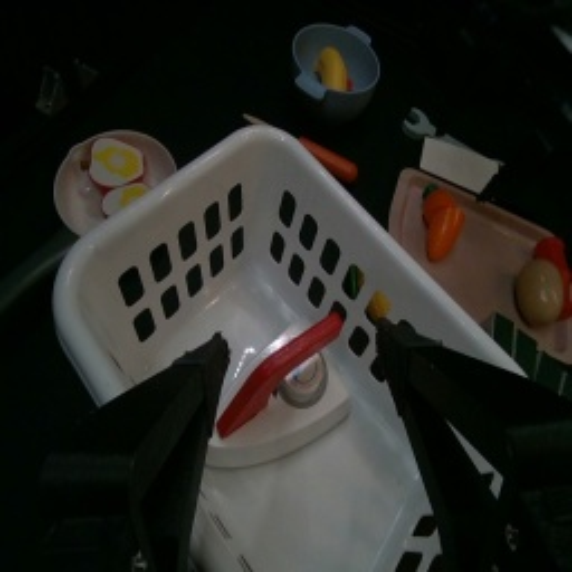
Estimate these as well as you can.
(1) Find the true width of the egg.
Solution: About 5.4 centimetres across.
